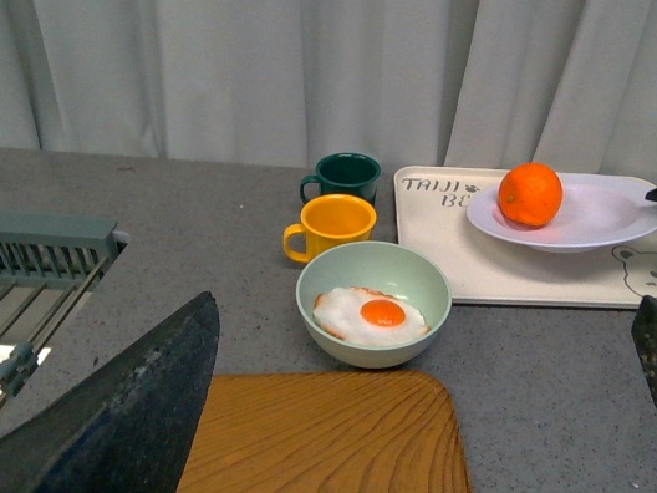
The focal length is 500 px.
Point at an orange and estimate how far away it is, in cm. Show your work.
Position in the image: (530, 189)
Edges: (500, 183), (561, 202)
Span in the image = √((561 - 500)² + (202 - 183)²) = 64 px
True span ≈ 7.0 cm
Distance from the camera = focal length × true span / span in the image = 500 × 7.0 / 64 = 54.7 cm
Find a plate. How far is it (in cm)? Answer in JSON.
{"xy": [605, 211], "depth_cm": 61.7}
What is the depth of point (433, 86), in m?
0.645
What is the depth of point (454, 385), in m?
0.419
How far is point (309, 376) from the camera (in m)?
0.403
